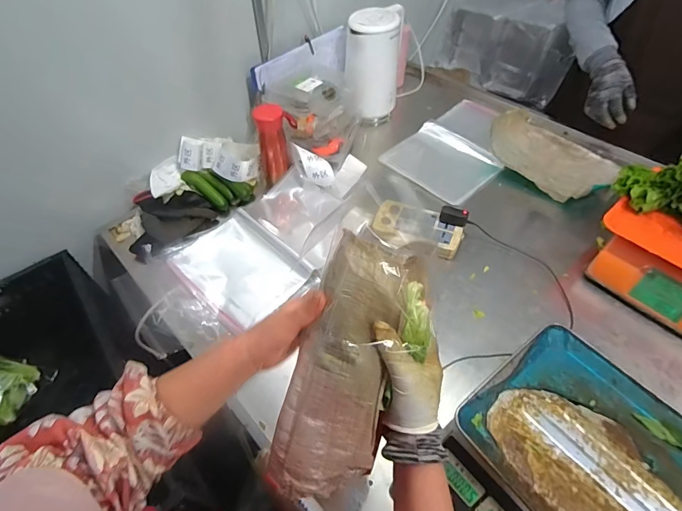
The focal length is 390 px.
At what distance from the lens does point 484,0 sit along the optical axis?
4.370 feet

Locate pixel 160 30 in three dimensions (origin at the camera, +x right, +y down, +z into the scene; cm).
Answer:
(-39.4, -49.0, 82.0)

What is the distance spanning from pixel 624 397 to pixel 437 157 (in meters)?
0.660

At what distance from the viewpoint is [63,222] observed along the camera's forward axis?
1.039 m

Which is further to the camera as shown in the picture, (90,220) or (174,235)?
(90,220)

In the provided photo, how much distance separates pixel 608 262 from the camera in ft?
2.481

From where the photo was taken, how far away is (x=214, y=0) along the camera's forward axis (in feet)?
2.708

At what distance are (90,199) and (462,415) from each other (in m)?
1.118

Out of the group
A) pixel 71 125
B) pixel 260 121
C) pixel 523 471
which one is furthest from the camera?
pixel 71 125

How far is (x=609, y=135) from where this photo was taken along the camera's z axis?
1068mm

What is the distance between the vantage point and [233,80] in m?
0.987

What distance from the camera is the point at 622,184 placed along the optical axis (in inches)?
29.51

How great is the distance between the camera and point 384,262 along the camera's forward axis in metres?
0.382

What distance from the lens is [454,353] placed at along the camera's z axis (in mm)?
697

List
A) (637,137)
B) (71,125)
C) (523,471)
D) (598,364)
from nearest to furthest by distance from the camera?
(523,471), (598,364), (71,125), (637,137)

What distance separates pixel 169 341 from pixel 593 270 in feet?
2.653

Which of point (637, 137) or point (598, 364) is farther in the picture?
point (637, 137)

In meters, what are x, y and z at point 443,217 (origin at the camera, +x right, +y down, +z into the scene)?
(0.216, -0.081, 0.847)

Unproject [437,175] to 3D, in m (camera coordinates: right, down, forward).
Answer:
(0.243, -0.207, 1.021)

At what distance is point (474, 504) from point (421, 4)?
1.332 m

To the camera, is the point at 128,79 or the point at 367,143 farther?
the point at 367,143

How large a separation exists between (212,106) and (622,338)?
1.046 metres

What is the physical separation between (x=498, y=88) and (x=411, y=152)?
568mm
